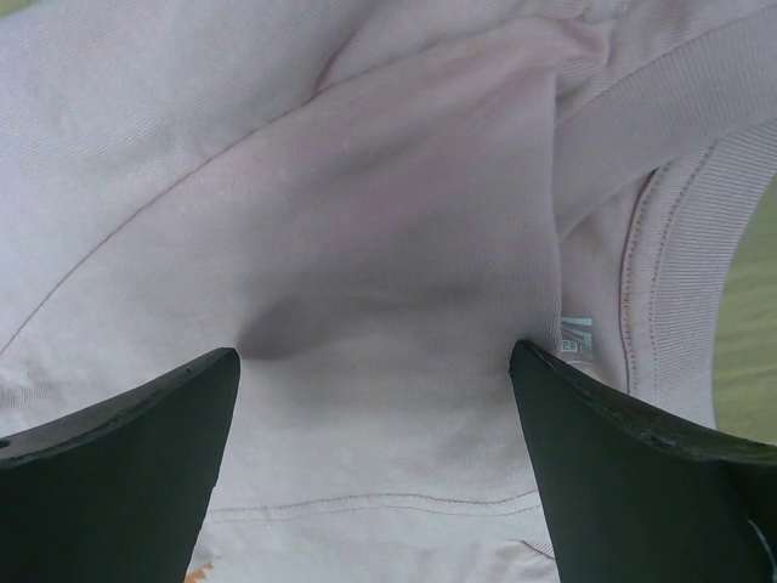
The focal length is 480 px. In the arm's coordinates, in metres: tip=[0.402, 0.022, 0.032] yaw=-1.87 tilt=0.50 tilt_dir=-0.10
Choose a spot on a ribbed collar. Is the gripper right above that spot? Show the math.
Ribbed collar: pixel (680, 243)
Where the gripper would land: (377, 344)
Error right in the image ≈ 0.084 m
Error up in the image ≈ 0.036 m
Image right, in the arm's axes = (cos(yaw), sin(yaw)) = (cos(-1.87), sin(-1.87)) = (-0.295, -0.956)
Image up, in the arm's axes = (-sin(yaw), cos(yaw)) = (0.956, -0.295)
Move = error right · image right + error up · image up = 0.084 · (-0.295, -0.956) + 0.036 · (0.956, -0.295) = (0.010, -0.091) m
Goal = tip + move = (0.402, 0.022) + (0.010, -0.091) = (0.412, -0.069) m
Distance to move = √(0.010² + (-0.091)²) = 0.092 m
Lined up (within 0.02 m)? 0.092 ≥ 0.02, so no
